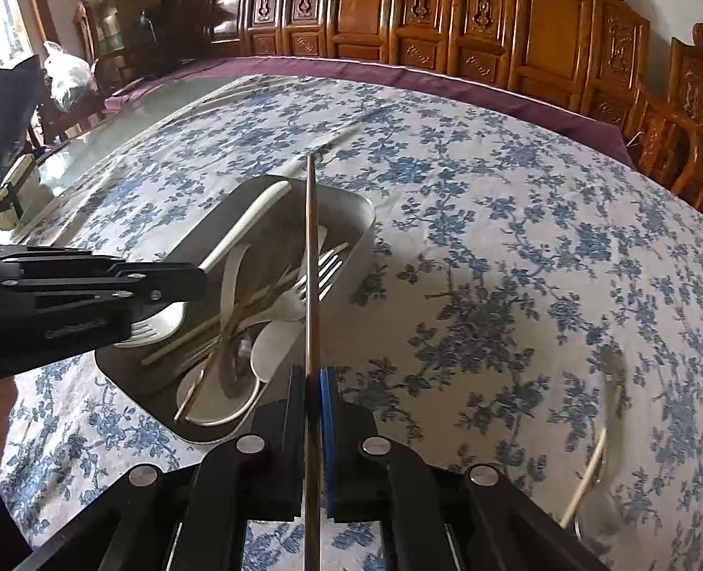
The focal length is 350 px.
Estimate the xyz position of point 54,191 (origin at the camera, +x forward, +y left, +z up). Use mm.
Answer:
(408, 499, 168)

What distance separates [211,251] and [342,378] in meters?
0.14

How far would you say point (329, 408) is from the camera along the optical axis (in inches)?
3.75

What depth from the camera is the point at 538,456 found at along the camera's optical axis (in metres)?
0.18

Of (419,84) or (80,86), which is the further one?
(80,86)

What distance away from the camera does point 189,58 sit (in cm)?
138.5

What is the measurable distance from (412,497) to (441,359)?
0.569 feet

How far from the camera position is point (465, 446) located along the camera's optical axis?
189 millimetres

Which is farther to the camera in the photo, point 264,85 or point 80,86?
point 80,86

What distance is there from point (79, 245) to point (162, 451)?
0.936 ft

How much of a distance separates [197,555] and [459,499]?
57 millimetres

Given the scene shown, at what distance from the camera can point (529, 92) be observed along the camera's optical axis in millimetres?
904

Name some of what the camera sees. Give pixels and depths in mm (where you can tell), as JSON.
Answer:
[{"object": "floral tablecloth", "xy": [509, 250], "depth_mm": 294}, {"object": "brown chopstick", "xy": [311, 263]}, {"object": "blurred spoon-like utensil", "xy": [594, 468]}, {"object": "tray", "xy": [364, 211], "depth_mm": 254}]

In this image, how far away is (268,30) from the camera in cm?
117.1

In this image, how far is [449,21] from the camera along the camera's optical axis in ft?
2.90

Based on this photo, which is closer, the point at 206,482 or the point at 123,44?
the point at 206,482

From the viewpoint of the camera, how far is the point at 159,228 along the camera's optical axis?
321 millimetres

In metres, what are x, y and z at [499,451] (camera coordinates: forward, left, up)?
(0.185, -0.096, -0.102)
